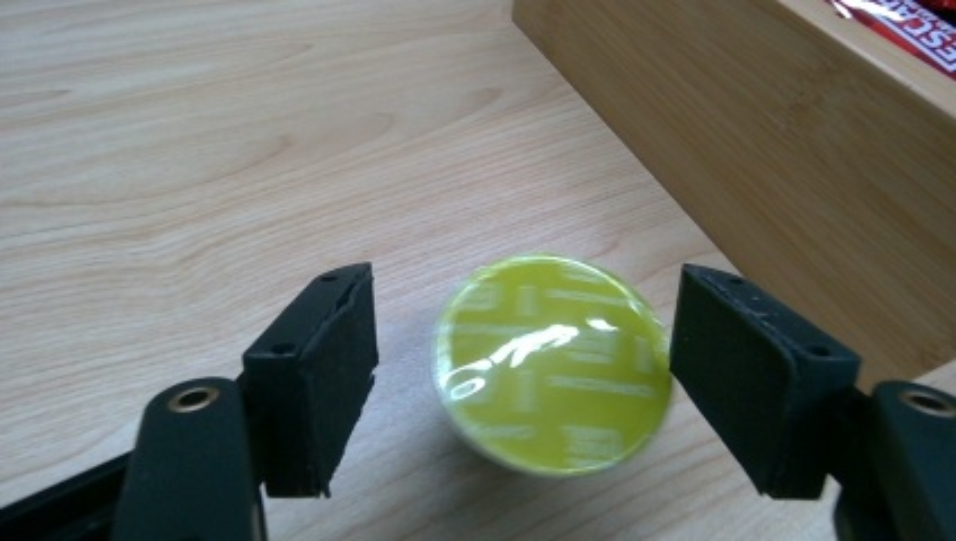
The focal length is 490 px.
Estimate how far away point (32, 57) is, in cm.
20.6
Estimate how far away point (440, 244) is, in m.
0.17
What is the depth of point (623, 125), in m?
0.20
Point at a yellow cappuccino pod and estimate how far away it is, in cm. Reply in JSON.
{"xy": [553, 370], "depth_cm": 10.3}
